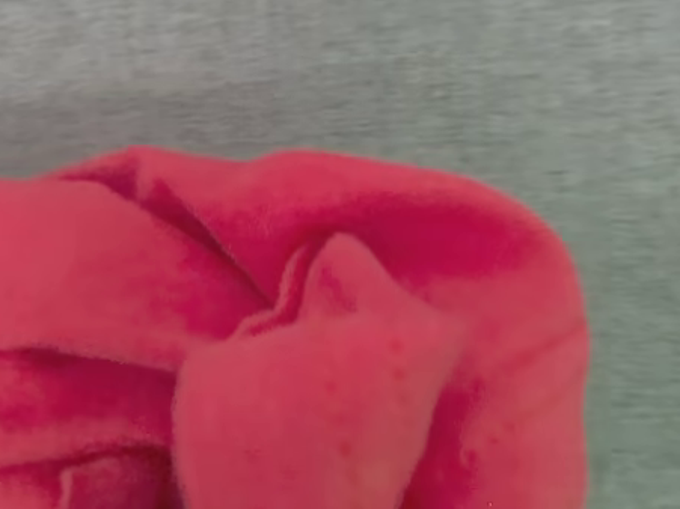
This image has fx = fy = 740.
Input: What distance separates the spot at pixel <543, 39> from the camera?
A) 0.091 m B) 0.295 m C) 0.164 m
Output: C
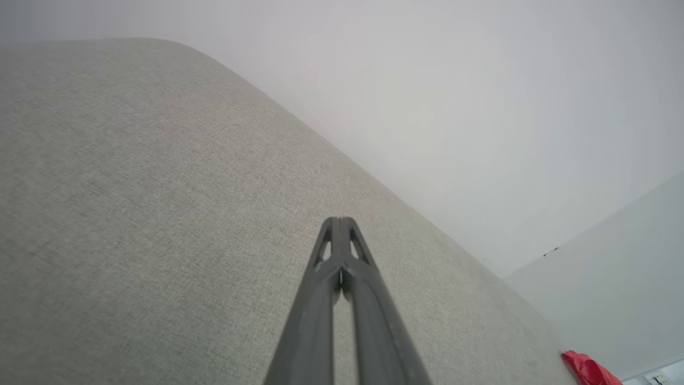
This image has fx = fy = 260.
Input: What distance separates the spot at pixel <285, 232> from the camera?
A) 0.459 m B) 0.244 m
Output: B
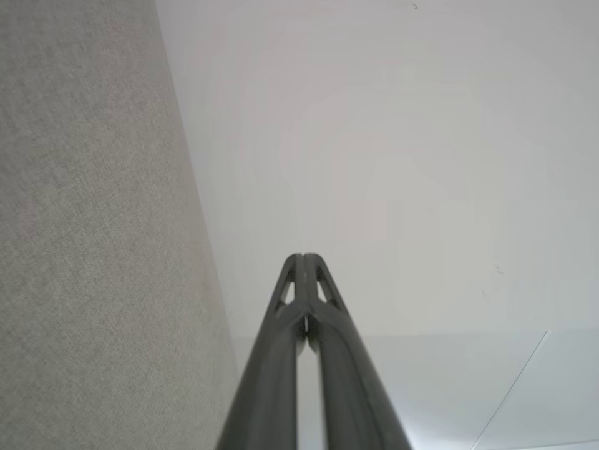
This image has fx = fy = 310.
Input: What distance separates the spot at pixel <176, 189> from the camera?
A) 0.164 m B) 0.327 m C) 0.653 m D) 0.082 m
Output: B
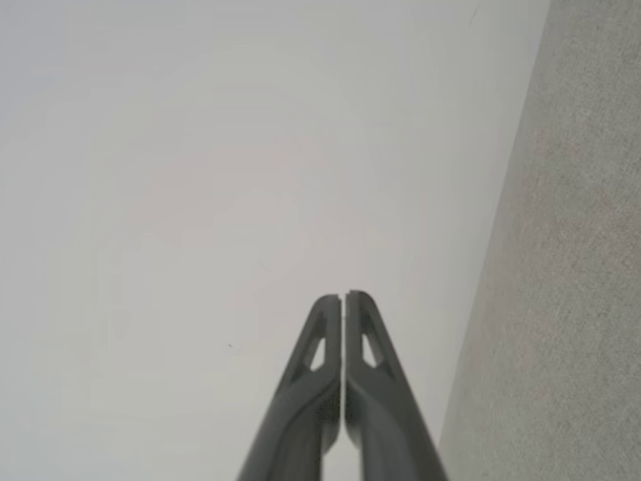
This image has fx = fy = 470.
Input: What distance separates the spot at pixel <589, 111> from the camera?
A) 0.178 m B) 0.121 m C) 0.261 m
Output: C
